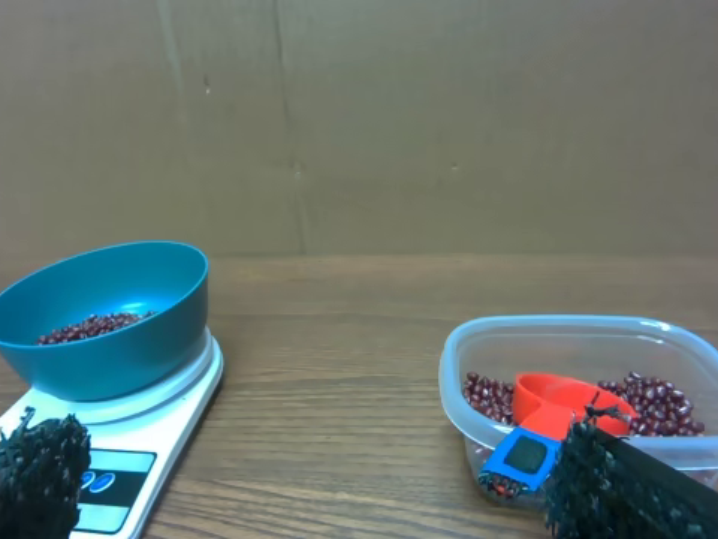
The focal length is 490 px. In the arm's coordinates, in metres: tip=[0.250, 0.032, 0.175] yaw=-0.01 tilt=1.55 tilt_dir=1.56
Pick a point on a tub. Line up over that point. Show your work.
Tub: pixel (715, 381)
Where the gripper would land: below the image
Error right in the image: about 0.210 m
Error up in the image: about 0.149 m
Image right, in the arm's axes = (cos(yaw), sin(yaw)) = (cos(-0.01), sin(-0.01)) = (1.000, -0.010)
Image up, in the arm's axes = (-sin(yaw), cos(yaw)) = (0.010, 1.000)
Move = error right * image right + error up * image up = 0.210 * (1.000, -0.010) + 0.149 * (0.010, 1.000) = (0.211, 0.147) m
Goal = tip + move = (0.250, 0.032) + (0.211, 0.147) = (0.461, 0.179) m
Distance to move = sqrt(0.211^2 + 0.147^2) = 0.257 m
Lined up before moving (within 0.02 m)? 0.257 >= 0.02, so no
